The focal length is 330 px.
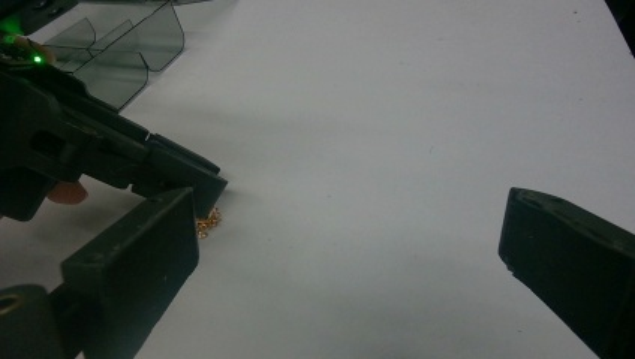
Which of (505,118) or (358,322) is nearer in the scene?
(358,322)

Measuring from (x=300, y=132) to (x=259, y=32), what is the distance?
0.566 ft

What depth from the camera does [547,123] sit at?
0.206 meters

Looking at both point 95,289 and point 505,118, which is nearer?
point 95,289

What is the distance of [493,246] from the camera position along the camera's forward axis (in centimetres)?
15.6

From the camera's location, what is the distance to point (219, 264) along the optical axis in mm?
168

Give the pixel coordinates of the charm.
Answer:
(208, 222)

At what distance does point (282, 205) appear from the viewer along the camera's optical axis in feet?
0.617

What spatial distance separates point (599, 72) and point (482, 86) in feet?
0.269

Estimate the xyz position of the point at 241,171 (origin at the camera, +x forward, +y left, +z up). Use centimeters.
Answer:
(21.0, 4.8, 0.5)

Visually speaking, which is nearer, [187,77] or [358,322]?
[358,322]

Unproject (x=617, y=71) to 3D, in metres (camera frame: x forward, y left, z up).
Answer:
(0.231, -0.215, 0.077)

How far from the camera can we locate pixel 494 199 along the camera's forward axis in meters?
0.173

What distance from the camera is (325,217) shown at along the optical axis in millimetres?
179

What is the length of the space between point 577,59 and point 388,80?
0.468 feet

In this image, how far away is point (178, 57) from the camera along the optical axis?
32.5 cm

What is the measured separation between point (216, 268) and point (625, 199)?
0.692 feet

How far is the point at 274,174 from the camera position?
205mm
